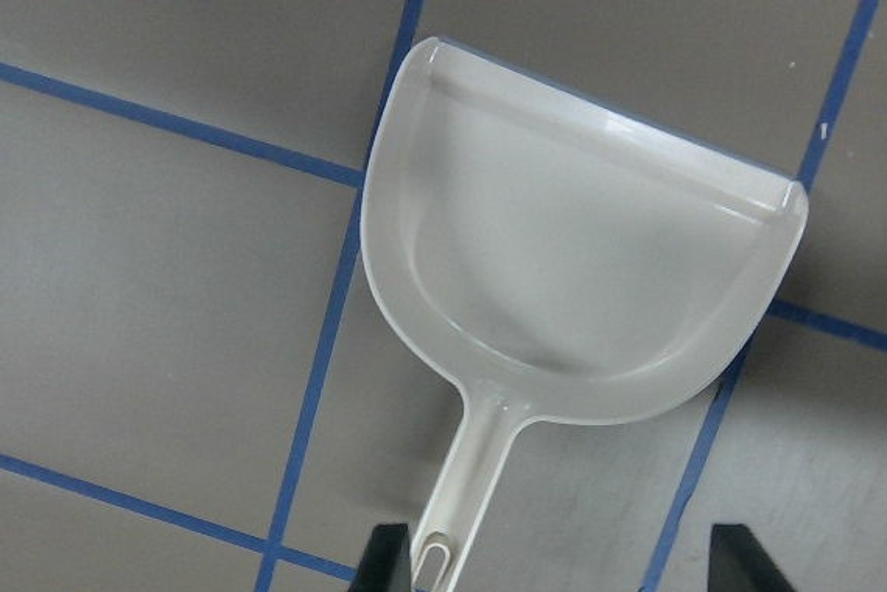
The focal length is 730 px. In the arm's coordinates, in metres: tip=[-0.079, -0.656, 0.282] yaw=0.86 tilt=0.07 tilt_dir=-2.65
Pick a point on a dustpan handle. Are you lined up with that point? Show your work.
Dustpan handle: pixel (492, 421)
Spot straight below the gripper: (570, 352)
Offset right in the image ≈ -0.040 m
Offset up in the image ≈ -0.025 m
Image right, in the arm's axes = (cos(yaw), sin(yaw)) = (cos(0.86), sin(0.86)) = (0.652, 0.758)
Image up, in the arm's axes = (-sin(yaw), cos(yaw)) = (-0.758, 0.652)
Move = offset right × image right + offset up × image up = -0.040 × (0.652, 0.758) + (-0.025) × (-0.758, 0.652) = (-0.007, -0.047) m
New position = tip + move = (-0.079, -0.656) + (-0.007, -0.047) = (-0.086, -0.703) m
Length of the move = √((-0.007)² + (-0.047)²) = 0.048 m
Lined up (within 0.02 m)? 0.048 ≥ 0.02, so no
